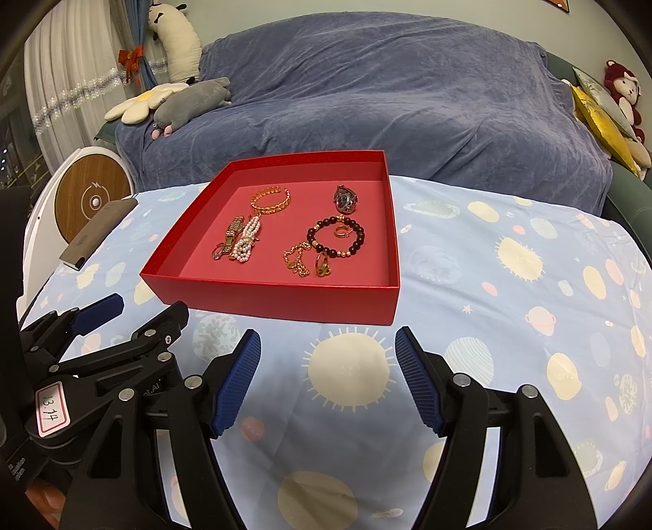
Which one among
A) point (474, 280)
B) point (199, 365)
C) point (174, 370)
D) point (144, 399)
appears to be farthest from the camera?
point (474, 280)

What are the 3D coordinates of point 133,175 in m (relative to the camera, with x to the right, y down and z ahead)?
(-0.948, -0.440, 0.908)

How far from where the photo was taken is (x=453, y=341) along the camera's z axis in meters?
0.176

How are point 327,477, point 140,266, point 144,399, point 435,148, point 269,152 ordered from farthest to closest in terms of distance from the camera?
1. point 269,152
2. point 435,148
3. point 140,266
4. point 327,477
5. point 144,399

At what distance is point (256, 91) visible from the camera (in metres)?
1.015

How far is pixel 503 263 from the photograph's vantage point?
22.3 centimetres

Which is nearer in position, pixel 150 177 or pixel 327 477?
pixel 327 477

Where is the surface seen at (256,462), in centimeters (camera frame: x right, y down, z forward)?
(-4.8, 13.6, 12.8)

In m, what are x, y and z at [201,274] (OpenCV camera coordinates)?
(-0.139, 0.011, 0.257)

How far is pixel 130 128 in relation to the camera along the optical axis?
0.808m

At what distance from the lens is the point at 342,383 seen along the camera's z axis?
0.548ft

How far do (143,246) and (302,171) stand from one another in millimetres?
276

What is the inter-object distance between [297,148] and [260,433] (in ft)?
2.575

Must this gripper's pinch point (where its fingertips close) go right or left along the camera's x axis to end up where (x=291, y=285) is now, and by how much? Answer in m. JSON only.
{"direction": "left", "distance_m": 0.025}

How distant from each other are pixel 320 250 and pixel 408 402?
6.59 inches

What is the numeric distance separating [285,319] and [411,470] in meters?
0.156

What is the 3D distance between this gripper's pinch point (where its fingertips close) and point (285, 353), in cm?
7.6

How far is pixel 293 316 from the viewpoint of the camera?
0.202m

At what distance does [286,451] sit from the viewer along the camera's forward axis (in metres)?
0.134

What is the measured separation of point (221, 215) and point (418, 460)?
1.188 ft

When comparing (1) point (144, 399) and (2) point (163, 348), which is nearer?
(1) point (144, 399)

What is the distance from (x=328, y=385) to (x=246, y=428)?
0.230ft

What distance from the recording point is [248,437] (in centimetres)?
14.1

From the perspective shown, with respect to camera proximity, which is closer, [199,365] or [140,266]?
[199,365]

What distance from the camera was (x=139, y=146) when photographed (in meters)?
0.864

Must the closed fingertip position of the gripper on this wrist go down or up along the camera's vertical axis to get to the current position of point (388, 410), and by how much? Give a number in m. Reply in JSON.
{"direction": "down", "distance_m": 0.064}

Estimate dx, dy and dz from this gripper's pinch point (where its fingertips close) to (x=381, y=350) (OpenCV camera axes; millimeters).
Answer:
(41, 29, 52)
